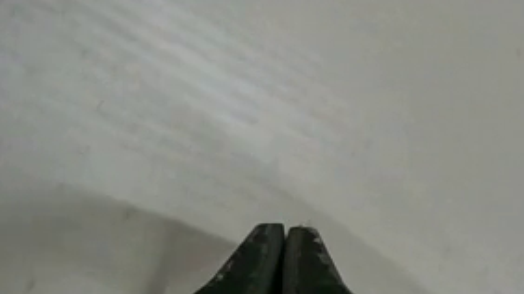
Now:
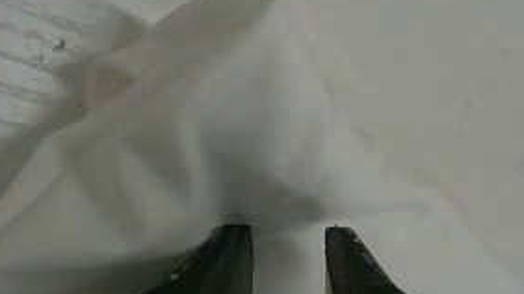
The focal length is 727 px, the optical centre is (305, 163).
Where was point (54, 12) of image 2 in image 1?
[127, 186]
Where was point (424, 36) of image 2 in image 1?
[417, 194]
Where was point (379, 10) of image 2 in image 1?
[381, 175]
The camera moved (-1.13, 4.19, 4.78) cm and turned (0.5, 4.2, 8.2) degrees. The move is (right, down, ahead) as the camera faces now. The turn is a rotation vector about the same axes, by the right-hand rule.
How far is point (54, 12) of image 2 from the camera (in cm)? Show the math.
Match in image 1: (127, 186)
Lens distortion: small
Without the rotation = (127, 186) rotated by (-0.5, -4.2, -8.2) degrees = (75, 222)
Disparity in y = 222 − 12 = 210 px
Pixels from centre = 222 − 163 = 59 px
Depth = (focal length × move down − pixels from centre × move ahead) ÷ disparity = (727 × 4.19 − 59 × 4.78) ÷ 210 = (3046.13 − 282.02) ÷ 210 = 2764.11 ÷ 210 = 13.2 cm
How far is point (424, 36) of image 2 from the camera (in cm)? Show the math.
Match in image 1: (417, 194)
Lens distortion: small
Without the rotation = (417, 194) rotated by (-0.5, -4.2, -8.2) degrees = (367, 188)
Disparity in y = 188 − 36 = 152 px
Pixels from centre = 188 − 163 = 25 px
Depth = (focal length × move down − pixels from centre × move ahead) ÷ disparity = (727 × 4.19 − 25 × 4.78) ÷ 152 = (3046.13 − 119.5) ÷ 152 = 2926.63 ÷ 152 = 19.3 cm
